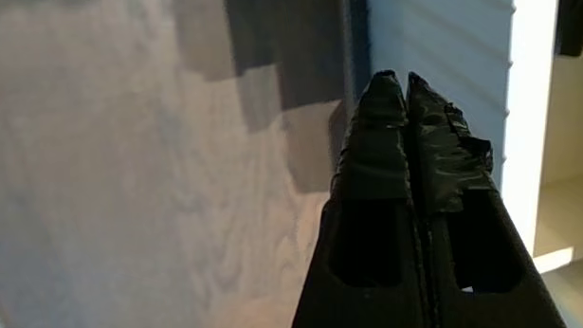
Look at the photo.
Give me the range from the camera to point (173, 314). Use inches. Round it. 30 inches
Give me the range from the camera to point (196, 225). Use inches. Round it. 28 inches
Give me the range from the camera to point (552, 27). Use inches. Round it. 9 inches
